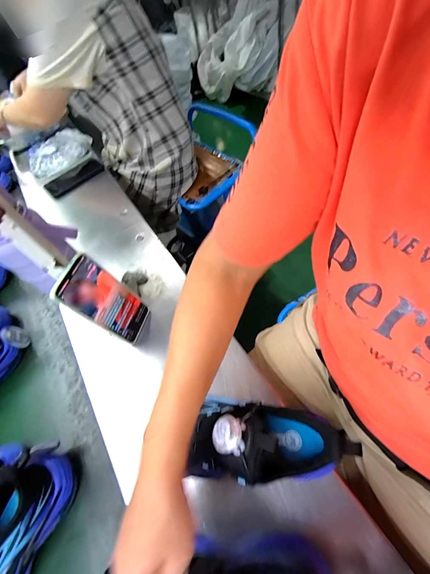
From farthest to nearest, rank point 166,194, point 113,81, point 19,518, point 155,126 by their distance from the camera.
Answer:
point 166,194, point 155,126, point 113,81, point 19,518

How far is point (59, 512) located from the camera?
0.34 m

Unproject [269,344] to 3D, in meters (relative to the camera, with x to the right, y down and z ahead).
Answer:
(0.096, 0.101, 0.469)

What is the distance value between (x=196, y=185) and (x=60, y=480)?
0.85 meters

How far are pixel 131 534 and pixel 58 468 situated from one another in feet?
0.74

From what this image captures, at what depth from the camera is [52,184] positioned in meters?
0.76

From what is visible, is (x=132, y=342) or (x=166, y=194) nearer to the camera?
(x=132, y=342)

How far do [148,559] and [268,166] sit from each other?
299mm

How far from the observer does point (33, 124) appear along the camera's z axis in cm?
71.7

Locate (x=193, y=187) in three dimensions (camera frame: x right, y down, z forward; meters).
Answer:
(-0.073, -0.346, 0.925)

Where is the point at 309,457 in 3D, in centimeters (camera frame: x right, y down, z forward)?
(10.5, 19.0, 29.6)

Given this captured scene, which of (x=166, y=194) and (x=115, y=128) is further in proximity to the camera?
(x=166, y=194)

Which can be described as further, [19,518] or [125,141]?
[125,141]

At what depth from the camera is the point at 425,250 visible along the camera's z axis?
0.526ft

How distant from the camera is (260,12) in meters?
1.64

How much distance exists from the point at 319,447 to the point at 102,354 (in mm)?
335

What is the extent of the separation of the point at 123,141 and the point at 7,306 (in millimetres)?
533

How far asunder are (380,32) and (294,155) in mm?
69

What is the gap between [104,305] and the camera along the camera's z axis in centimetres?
40.0

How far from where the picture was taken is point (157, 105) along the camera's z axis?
0.72 meters

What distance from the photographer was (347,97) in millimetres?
145

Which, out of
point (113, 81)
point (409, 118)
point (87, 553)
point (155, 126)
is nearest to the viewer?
point (409, 118)

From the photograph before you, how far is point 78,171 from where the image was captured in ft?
2.56
